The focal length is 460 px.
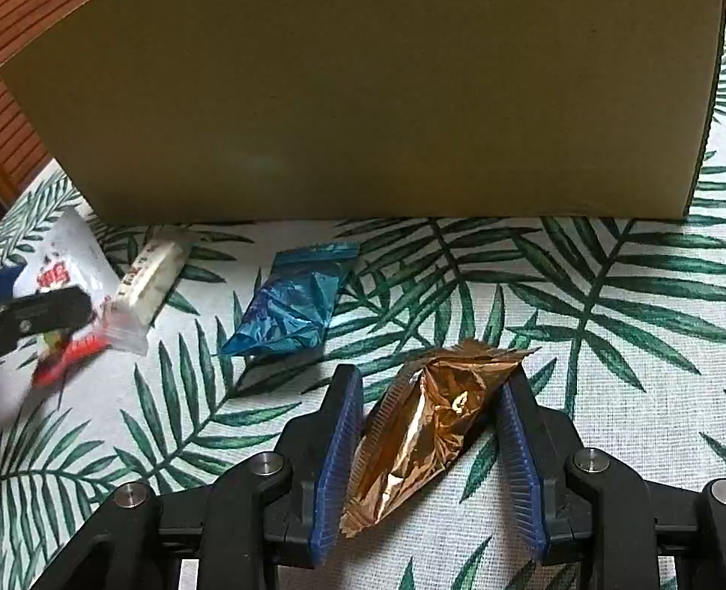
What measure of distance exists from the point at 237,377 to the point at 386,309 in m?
0.058

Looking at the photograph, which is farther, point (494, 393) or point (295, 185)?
point (295, 185)

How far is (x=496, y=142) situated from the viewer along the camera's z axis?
0.136 metres

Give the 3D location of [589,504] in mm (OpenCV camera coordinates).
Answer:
(38, 38, 69)

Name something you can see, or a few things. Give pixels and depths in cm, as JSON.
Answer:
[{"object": "cardboard box", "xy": [379, 55], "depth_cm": 12.1}, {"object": "copper foil packet", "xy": [430, 428], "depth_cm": 10.7}, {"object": "blue wrapper", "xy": [292, 304], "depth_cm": 14.7}]

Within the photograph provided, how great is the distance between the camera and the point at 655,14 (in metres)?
0.084

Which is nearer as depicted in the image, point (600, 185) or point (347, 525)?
point (347, 525)

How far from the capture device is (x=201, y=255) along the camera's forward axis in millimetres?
206

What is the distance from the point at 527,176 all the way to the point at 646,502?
0.370 ft

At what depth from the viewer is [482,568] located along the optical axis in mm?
98

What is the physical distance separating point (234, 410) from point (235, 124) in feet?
0.332

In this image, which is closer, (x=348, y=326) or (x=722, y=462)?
(x=722, y=462)

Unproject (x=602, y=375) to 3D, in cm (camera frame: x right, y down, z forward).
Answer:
(6.7, 2.4, 11.8)

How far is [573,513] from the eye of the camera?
67 millimetres

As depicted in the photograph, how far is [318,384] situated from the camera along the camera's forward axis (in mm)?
146

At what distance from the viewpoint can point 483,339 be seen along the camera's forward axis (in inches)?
5.43

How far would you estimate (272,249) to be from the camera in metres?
0.194
